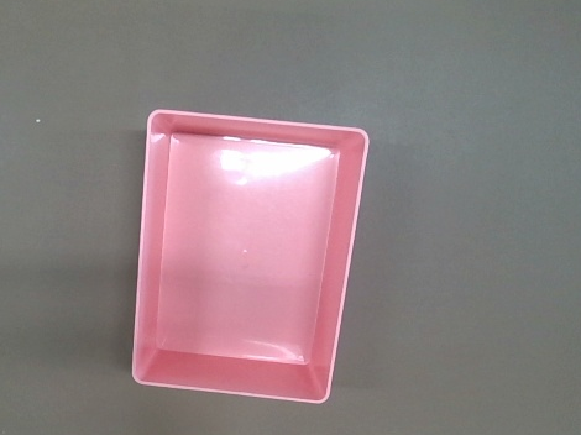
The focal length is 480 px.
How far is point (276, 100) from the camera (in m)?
0.603
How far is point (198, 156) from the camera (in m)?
0.623
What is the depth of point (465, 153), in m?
0.604
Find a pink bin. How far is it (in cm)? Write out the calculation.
Position in the image: (251, 200)
Edge pixels: (232, 392), (259, 120)
Size in the image = √((259 - 232)² + (392 - 120)²) = 273 px
Actual size ≈ 32.5 cm
Depth = focal length · actual size / size in the image = 480 · 32.5 / 273 = 57.1 cm
